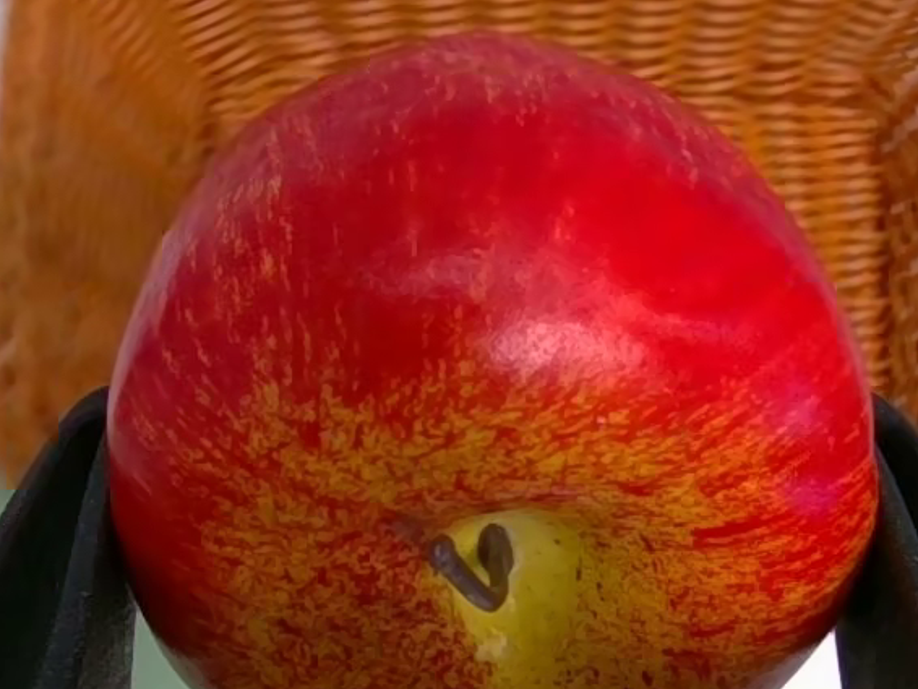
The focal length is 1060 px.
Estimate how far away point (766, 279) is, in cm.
8.3
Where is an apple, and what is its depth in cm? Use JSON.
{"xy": [489, 436], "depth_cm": 7.9}
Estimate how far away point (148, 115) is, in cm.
31.9
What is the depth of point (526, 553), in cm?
9.4
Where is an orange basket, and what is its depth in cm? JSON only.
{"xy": [884, 10], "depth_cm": 31.3}
